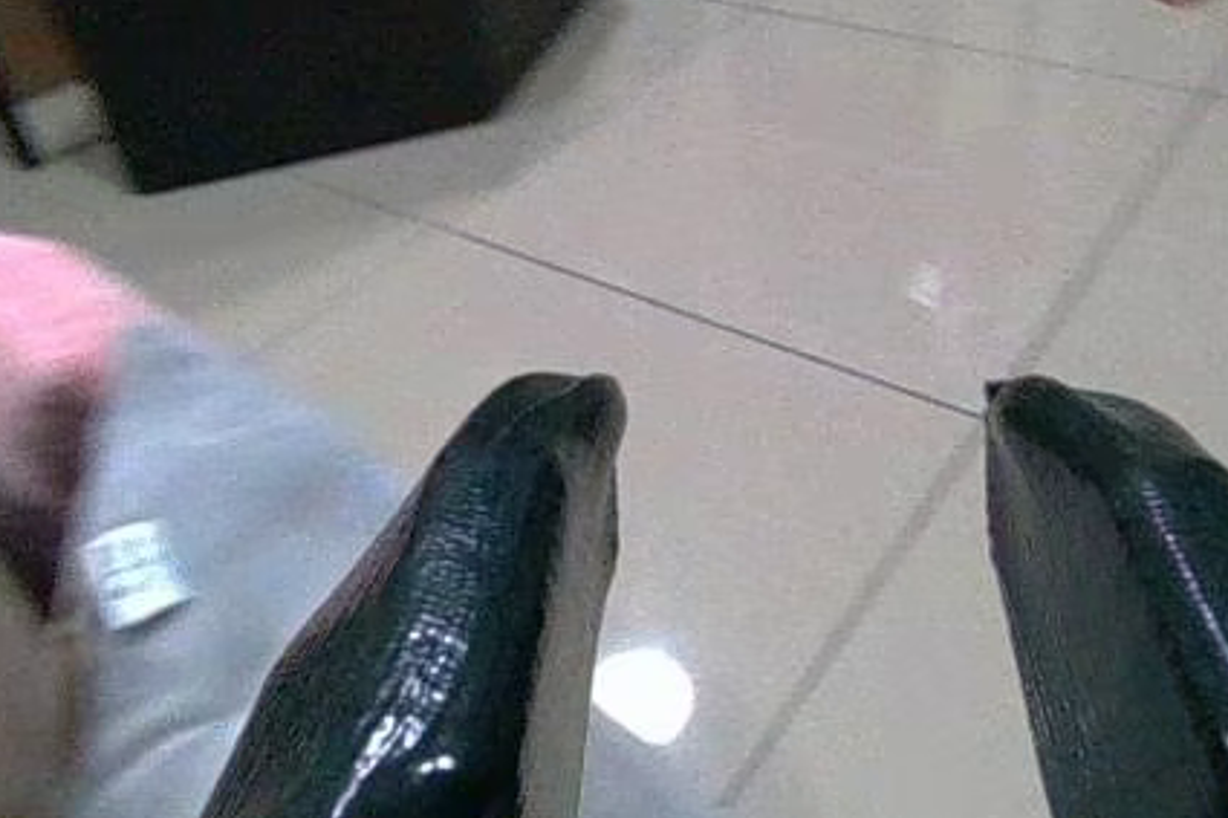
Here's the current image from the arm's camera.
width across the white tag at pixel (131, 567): 0.8 inches
